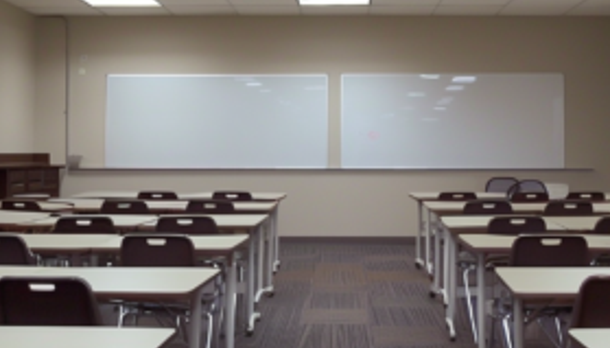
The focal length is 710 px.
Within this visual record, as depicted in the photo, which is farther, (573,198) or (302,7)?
(302,7)

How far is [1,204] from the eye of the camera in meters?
5.84

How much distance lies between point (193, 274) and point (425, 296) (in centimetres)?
321

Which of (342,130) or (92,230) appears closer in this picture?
(92,230)

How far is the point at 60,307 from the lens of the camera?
255 cm

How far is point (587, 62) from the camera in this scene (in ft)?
28.6

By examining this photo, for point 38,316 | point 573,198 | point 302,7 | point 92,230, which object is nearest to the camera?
point 38,316

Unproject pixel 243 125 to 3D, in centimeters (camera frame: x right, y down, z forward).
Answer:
(-75, -61, 889)

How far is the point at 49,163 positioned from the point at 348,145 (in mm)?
3700

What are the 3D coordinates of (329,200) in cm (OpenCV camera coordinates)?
(31, 31, 886)

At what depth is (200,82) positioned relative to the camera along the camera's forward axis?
8.91m

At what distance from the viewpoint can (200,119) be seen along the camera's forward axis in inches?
351

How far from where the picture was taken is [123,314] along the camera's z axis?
3.70 meters

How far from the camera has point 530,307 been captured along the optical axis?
315 cm

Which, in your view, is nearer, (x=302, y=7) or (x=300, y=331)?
(x=300, y=331)

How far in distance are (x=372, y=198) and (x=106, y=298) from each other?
21.0ft

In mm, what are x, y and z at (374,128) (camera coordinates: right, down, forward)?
(888, -584, 8810)

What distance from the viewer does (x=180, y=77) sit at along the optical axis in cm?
893

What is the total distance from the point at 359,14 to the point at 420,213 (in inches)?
111

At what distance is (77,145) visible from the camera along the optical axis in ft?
29.7

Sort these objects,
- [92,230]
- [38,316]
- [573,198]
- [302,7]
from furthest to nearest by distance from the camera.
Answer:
[302,7]
[573,198]
[92,230]
[38,316]

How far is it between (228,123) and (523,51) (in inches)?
150

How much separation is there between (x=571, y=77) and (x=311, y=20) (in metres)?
3.36
